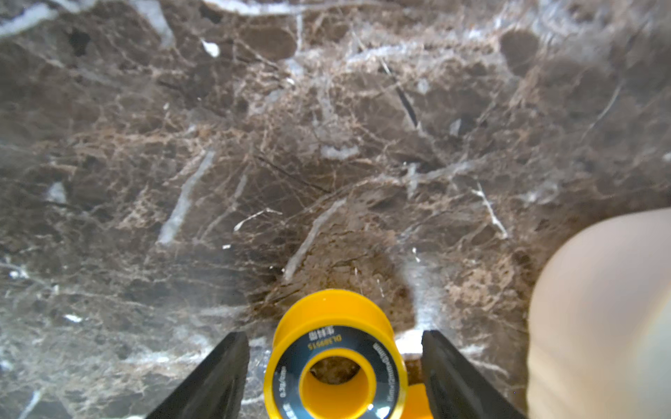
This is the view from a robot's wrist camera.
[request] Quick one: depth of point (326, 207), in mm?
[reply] 99
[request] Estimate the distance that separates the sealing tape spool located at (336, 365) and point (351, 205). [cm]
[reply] 6.8
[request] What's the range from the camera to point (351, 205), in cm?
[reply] 9.9
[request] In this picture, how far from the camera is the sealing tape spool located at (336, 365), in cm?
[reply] 10.6
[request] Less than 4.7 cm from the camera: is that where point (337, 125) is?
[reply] Nope
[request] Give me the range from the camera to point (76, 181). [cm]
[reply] 9.5
